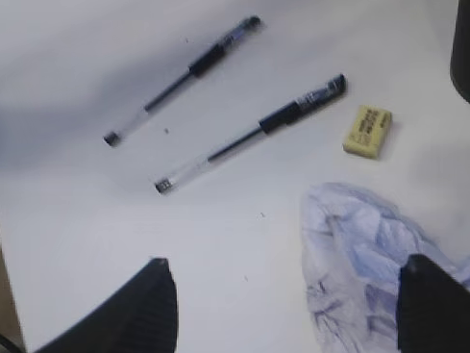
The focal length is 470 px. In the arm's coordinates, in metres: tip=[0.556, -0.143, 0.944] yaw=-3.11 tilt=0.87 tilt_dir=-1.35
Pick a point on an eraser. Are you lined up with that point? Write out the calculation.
Eraser: pixel (364, 140)
Where the gripper would land, going straight down: (341, 326)
Error right in the picture ≈ 0.022 m
Error up in the picture ≈ 0.112 m
Picture right, in the arm's axes = (cos(yaw), sin(yaw)) = (cos(-3.11), sin(-3.11)) = (-1.000, -0.032)
Picture up, in the arm's axes = (-sin(yaw), cos(yaw)) = (0.032, -1.000)
Move = error right × picture right + error up × picture up = 0.022 × (-1.000, -0.032) + 0.112 × (0.032, -1.000) = (-0.018, -0.113) m
New position = tip + move = (0.556, -0.143) + (-0.018, -0.113) = (0.538, -0.256) m
Distance to move = √((-0.018)² + (-0.113)²) = 0.114 m
Lined up (within 0.02 m)? 0.114 ≥ 0.02, so no
